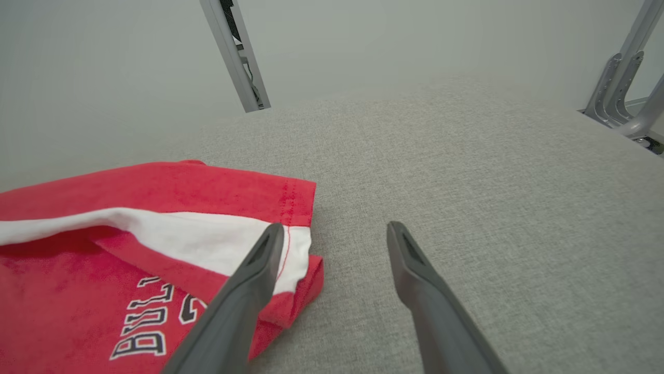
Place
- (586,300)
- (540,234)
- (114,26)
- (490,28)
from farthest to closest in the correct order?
1. (490,28)
2. (114,26)
3. (540,234)
4. (586,300)

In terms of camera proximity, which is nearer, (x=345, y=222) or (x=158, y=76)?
(x=345, y=222)

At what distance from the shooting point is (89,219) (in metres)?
0.129

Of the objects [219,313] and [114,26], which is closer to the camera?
[219,313]

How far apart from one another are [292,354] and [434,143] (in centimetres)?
20.0

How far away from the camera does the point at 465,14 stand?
1.824ft

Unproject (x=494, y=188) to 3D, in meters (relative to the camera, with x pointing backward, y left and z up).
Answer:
(-0.182, -0.117, -0.002)

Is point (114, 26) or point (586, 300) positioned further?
point (114, 26)

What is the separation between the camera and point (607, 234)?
0.469 feet

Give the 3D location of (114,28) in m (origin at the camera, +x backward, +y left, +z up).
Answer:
(-0.489, 0.428, 0.312)

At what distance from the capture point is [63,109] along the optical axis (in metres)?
0.569

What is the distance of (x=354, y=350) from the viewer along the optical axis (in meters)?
0.119

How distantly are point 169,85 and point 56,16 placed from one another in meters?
0.225

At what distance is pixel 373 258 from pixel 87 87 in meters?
0.736

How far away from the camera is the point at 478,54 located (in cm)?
61.7

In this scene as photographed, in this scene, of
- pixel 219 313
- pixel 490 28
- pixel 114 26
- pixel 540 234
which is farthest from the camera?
pixel 490 28

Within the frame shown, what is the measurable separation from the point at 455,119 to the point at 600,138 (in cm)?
12.0

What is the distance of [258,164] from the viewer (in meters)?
0.241

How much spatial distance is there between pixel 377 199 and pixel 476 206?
0.066 meters

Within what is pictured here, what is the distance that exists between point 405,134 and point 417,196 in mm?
89

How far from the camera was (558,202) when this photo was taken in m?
0.165

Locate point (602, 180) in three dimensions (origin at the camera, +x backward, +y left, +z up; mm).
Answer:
(-175, -194, 4)

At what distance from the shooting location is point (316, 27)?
0.547 meters
